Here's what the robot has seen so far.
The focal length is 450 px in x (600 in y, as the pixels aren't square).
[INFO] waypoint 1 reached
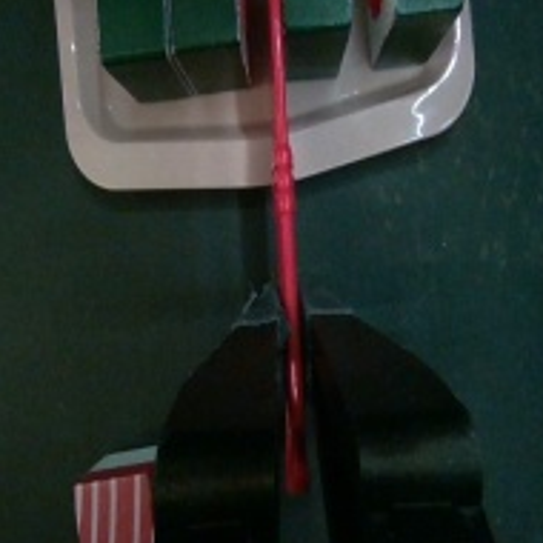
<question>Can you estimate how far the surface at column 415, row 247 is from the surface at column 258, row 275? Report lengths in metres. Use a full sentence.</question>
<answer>In the real scene, the surface at column 258, row 275 and the surface at column 415, row 247 are separated by 0.064 m, point to point.</answer>
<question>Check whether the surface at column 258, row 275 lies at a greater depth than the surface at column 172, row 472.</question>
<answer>Yes.</answer>
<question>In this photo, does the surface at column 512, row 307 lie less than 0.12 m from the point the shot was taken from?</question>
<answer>No.</answer>
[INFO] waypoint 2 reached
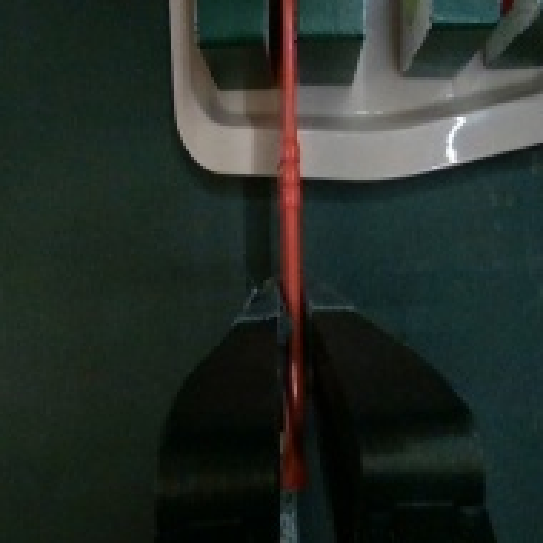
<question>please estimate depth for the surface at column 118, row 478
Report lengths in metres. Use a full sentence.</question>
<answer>Looking through the camera, the surface at column 118, row 478 is about 0.180 m away.</answer>
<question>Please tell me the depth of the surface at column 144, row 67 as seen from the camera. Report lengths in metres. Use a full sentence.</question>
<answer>The surface at column 144, row 67 lies at roughly 0.185 m from the camera.</answer>
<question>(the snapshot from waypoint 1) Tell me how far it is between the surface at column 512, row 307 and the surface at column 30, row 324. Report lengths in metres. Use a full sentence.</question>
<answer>The Euclidean distance from the surface at column 512, row 307 to the surface at column 30, row 324 measures 0.196 m.</answer>
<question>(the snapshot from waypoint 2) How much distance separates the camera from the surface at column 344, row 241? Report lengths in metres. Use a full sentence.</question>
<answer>The surface at column 344, row 241 has a depth from the camera of 0.179 m.</answer>
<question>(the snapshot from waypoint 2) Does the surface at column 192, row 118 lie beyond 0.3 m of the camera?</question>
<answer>No.</answer>
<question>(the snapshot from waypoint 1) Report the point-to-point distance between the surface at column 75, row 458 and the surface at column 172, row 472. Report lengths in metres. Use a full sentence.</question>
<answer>The real-world distance between the surface at column 75, row 458 and the surface at column 172, row 472 is approximately 0.129 m.</answer>
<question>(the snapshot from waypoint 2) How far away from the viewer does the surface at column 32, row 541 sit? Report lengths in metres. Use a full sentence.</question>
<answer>The range from the camera to the surface at column 32, row 541 is 0.181 m.</answer>
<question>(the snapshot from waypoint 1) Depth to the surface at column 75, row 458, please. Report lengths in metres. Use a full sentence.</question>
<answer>As far as I can tell, the surface at column 75, row 458 is 0.181 m from the camera.</answer>
